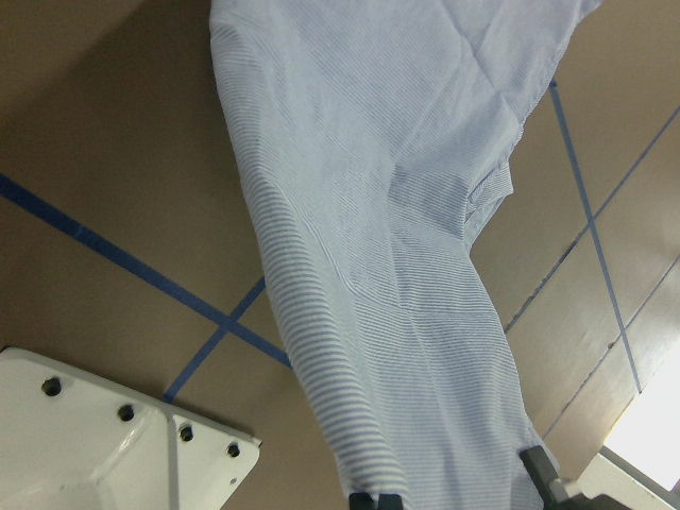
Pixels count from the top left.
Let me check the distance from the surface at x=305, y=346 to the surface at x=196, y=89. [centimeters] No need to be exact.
20 cm or so.
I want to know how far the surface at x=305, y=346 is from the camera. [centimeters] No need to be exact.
18 cm, roughly.
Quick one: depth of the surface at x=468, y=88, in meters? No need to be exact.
Around 0.41 m.
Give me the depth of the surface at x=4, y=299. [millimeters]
The camera is 296 mm from the surface at x=4, y=299.
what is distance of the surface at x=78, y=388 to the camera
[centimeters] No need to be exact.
Estimated at 32 cm.
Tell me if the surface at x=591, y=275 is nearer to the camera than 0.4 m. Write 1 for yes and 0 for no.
0
